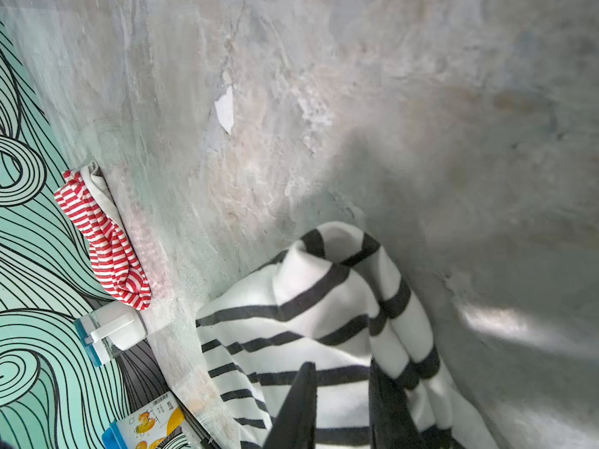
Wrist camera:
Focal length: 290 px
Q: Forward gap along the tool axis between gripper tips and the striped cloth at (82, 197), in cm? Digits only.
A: 26
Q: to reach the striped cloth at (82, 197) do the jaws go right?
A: no
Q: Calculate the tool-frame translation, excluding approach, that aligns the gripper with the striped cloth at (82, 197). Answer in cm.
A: left 31 / down 5
